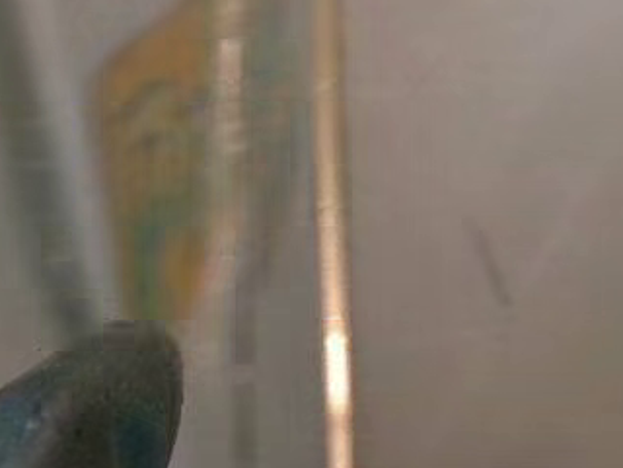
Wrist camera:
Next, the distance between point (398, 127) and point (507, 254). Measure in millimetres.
153
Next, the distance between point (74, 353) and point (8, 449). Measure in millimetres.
20
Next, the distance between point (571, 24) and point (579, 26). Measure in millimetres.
7
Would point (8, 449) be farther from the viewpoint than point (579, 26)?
No
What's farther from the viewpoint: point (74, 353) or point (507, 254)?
point (507, 254)
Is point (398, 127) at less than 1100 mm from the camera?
Yes
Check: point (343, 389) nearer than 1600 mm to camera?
Yes
